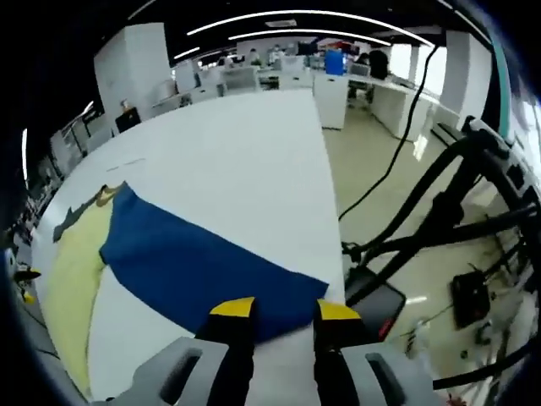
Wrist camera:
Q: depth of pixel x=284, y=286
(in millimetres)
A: about 145 mm
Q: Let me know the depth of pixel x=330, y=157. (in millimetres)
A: about 1728 mm
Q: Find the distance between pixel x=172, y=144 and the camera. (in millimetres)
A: about 398 mm
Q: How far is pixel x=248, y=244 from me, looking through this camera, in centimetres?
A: about 18 cm
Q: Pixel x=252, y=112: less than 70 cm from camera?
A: yes
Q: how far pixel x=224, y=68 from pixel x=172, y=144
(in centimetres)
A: about 230 cm
